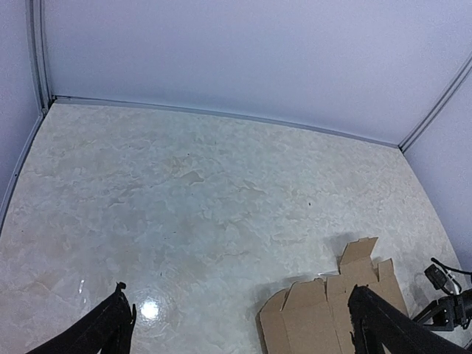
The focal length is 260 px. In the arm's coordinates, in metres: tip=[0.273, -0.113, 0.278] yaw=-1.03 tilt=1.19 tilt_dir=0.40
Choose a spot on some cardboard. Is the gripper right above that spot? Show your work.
Cardboard: pixel (305, 318)
Going straight down, the gripper lands at: (175, 344)
Offset right in the picture ≈ 0.201 m
Offset up in the picture ≈ 0.044 m
Picture right, in the arm's axes = (cos(yaw), sin(yaw)) = (cos(-1.03), sin(-1.03)) = (0.515, -0.857)
Picture up, in the arm's axes = (-sin(yaw), cos(yaw)) = (0.857, 0.515)
Move = offset right * picture right + offset up * picture up = 0.201 * (0.515, -0.857) + 0.044 * (0.857, 0.515) = (0.141, -0.150) m
Target = tip + move = (0.273, -0.113) + (0.141, -0.150) = (0.414, -0.263) m
Distance to move = sqrt(0.141^2 + (-0.150)^2) = 0.206 m
Lined up (within 0.02 m)? 0.206 >= 0.02, so no
